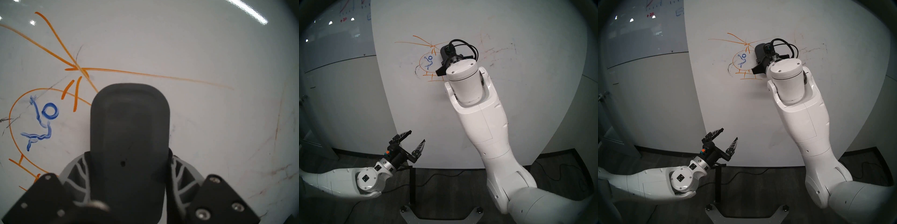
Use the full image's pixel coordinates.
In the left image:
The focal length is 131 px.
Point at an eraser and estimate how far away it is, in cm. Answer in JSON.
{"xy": [129, 137], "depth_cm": 9.3}
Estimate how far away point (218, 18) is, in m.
0.101
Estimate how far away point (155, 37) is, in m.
0.108
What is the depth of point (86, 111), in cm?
12.0
